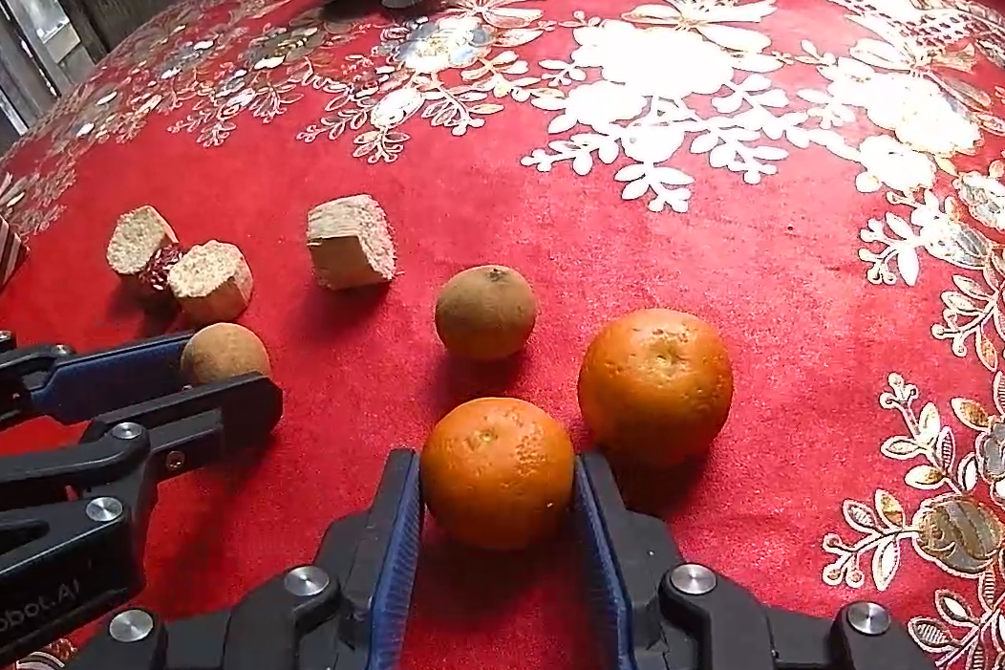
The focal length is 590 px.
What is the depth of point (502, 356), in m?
0.15
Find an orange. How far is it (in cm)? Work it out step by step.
Pixel: (499, 462)
Edges: (420, 474), (572, 474)
Size in pixels = 572 - 420 = 152 px
True size ≈ 3.0 cm
Distance = focal length × true size / size in pixels = 590 × 3.0 / 152 = 11.6 cm
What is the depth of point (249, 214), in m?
0.22
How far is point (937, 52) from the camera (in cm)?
19.4
